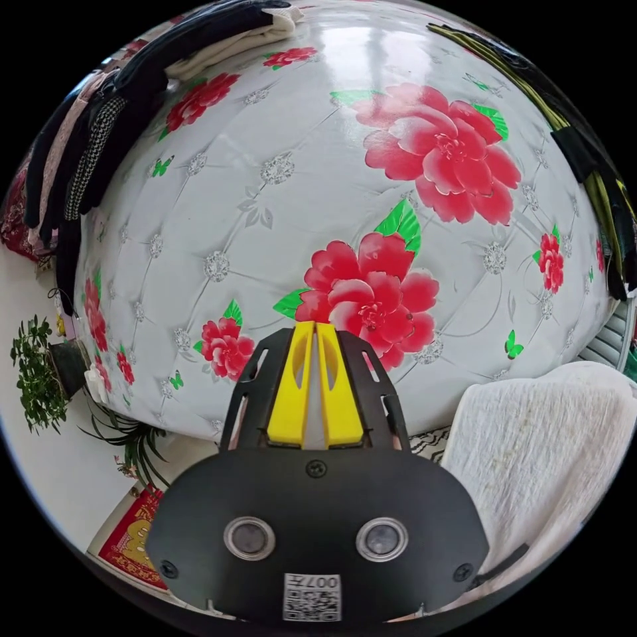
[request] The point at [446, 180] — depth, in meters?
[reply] 0.123
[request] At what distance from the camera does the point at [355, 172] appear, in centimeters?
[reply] 13.6
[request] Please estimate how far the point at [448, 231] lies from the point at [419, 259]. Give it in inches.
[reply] 1.7
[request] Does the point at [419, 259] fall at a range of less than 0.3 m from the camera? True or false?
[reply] true
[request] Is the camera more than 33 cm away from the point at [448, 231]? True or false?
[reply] false
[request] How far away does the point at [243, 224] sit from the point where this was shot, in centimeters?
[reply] 16.4
